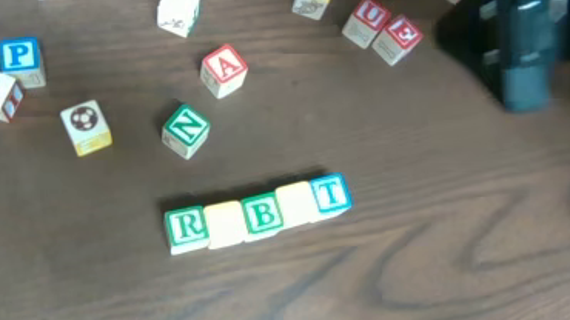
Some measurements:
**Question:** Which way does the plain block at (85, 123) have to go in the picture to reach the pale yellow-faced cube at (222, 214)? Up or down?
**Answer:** down

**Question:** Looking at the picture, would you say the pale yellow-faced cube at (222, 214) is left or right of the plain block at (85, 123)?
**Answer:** right

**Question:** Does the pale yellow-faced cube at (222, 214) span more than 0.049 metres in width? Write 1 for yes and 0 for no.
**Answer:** 0

